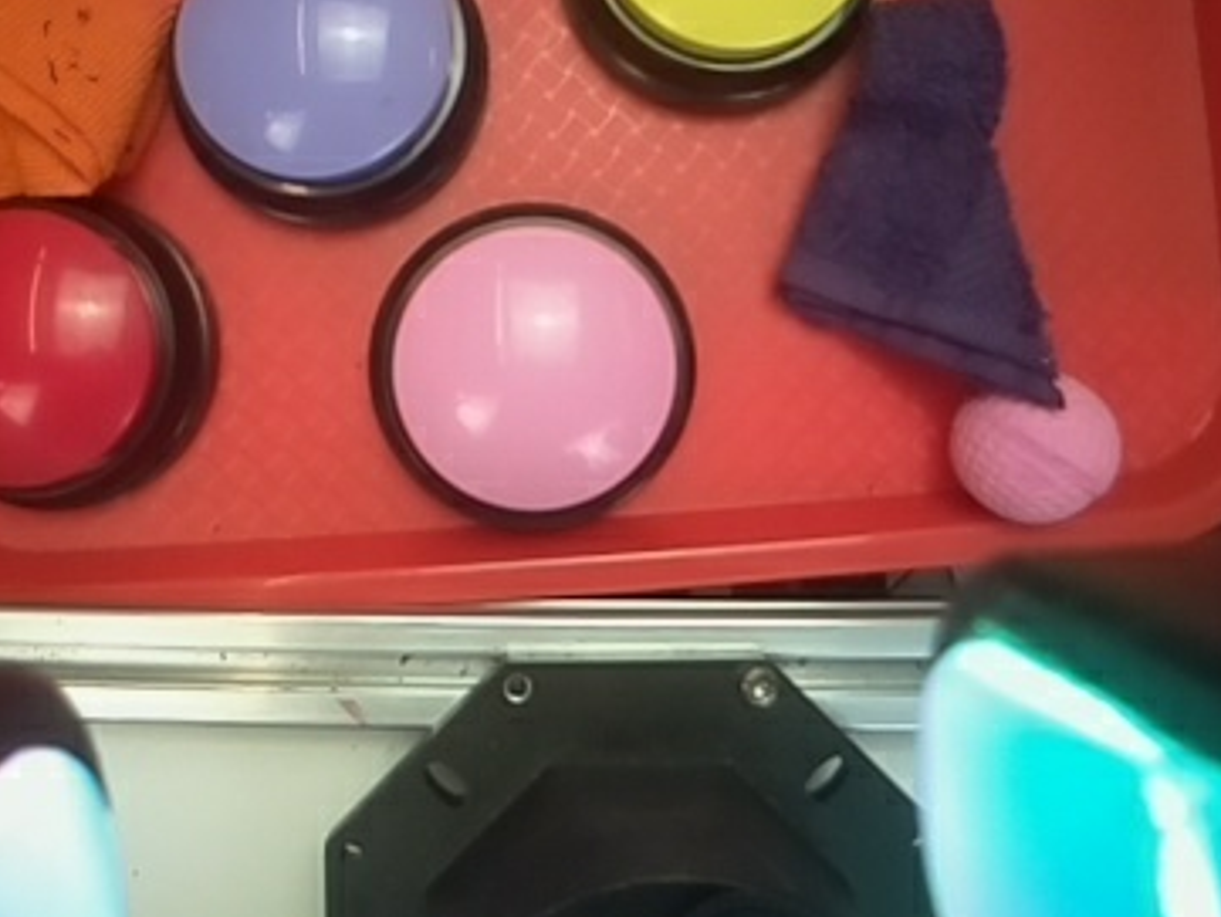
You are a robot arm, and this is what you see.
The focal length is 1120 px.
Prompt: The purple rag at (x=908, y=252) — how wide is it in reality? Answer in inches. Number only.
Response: 2.1

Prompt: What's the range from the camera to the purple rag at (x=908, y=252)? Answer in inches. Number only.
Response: 11.4

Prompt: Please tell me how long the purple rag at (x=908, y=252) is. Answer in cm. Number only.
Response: 9.1

